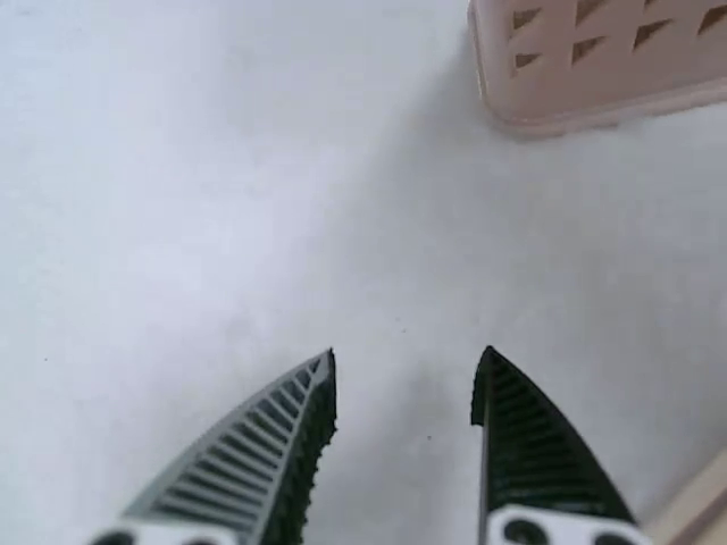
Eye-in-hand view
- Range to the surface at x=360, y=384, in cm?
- 15.4 centimetres
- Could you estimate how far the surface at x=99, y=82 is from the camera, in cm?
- 26.5 centimetres
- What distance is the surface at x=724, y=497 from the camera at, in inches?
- 4.5 inches
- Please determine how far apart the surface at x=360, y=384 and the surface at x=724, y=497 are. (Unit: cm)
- 9.2 centimetres
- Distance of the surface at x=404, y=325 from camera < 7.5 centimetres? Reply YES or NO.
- NO
